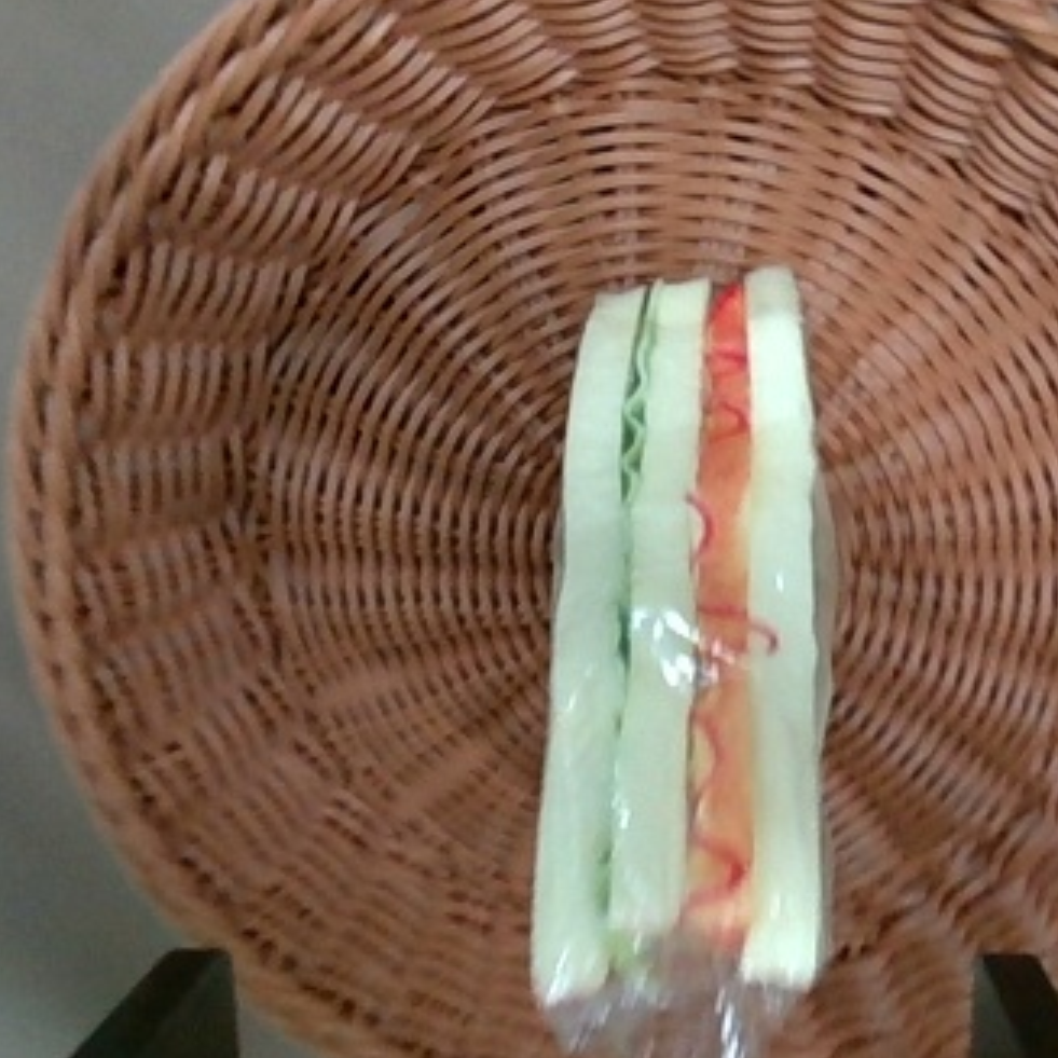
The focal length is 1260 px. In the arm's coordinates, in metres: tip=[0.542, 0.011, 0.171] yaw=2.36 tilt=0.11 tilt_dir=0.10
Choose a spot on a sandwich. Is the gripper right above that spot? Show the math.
Sandwich: at (684, 651)
Going straight down, the gripper lands at: (657, 795)
Error right in the picture ≈ 0.003 m
Error up in the picture ≈ 0.020 m
Picture right, in the arm's axes = (cos(yaw), sin(yaw)) = (cos(2.36), sin(2.36)) = (-0.710, 0.704)
Picture up, in the arm's axes = (-sin(yaw), cos(yaw)) = (-0.704, -0.710)
Move = error right * picture right + error up * picture up = 0.003 * (-0.710, 0.704) + 0.020 * (-0.704, -0.710) = (-0.016, -0.012) m
Target = tip + move = (0.542, 0.011) + (-0.016, -0.012) = (0.526, -0.001) m
Distance to move = sqrt((-0.016)^2 + (-0.012)^2) = 0.02000 m
Lined up (within 0.02 m)? 0.02000 >= 0.02, so no
